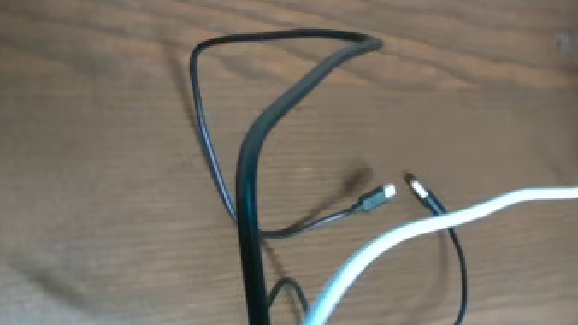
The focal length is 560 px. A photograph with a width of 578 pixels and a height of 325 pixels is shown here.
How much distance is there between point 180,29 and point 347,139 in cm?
12.1

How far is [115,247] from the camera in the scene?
0.267 m

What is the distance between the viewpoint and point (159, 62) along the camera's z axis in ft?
0.958

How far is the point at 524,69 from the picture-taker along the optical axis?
449 millimetres

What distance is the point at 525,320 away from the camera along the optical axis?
1.365 feet

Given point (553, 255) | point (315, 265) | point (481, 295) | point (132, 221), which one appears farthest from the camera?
point (553, 255)

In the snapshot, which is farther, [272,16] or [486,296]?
[486,296]

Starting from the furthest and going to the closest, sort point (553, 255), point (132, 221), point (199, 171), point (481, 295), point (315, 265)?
1. point (553, 255)
2. point (481, 295)
3. point (315, 265)
4. point (199, 171)
5. point (132, 221)

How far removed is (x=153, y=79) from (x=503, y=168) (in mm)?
271

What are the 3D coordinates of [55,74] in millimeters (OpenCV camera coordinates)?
(-112, -42, 264)

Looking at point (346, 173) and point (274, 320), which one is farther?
point (346, 173)

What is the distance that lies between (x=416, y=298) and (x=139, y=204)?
0.193 metres

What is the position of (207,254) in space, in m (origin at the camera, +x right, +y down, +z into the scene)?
(-0.043, 0.049, 0.291)

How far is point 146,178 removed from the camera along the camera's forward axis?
280 mm

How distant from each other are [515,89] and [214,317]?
297 mm

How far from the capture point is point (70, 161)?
0.858 feet

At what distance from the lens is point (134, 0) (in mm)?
290

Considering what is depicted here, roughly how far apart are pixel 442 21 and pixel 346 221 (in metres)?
0.169

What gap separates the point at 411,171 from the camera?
37.4 cm

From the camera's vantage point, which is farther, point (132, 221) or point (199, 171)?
point (199, 171)

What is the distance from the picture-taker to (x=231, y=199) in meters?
0.302

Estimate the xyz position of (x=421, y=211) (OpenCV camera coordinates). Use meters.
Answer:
(0.088, 0.033, 0.375)

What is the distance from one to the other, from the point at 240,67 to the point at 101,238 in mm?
122
